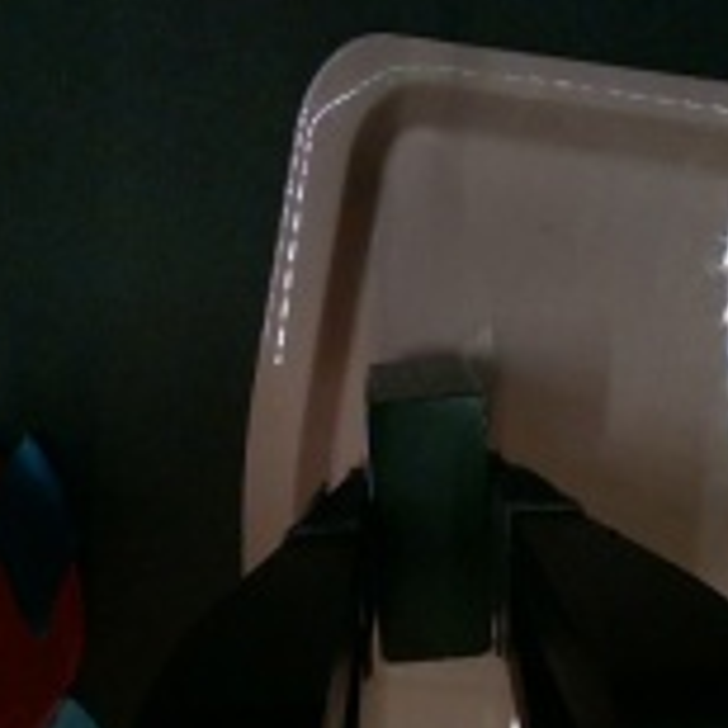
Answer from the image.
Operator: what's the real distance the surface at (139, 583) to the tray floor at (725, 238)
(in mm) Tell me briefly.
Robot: roughly 149 millimetres
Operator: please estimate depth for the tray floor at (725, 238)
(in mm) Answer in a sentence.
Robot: The depth is 148 millimetres.
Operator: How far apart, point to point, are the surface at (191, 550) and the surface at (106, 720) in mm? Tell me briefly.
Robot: Looks like 46 millimetres.
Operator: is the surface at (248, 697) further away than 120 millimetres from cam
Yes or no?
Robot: No
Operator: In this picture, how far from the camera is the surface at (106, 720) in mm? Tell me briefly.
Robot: About 195 millimetres.
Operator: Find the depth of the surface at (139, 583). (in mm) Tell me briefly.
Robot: Close to 187 millimetres.
